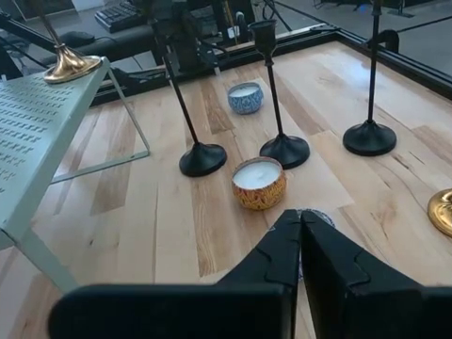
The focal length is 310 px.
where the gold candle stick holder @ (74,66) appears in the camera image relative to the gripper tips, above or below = above
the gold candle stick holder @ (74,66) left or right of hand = left
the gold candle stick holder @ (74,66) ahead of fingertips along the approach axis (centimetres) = 26.3
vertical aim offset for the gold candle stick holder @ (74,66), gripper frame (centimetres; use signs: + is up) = 4.7
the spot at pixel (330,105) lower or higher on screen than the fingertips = higher
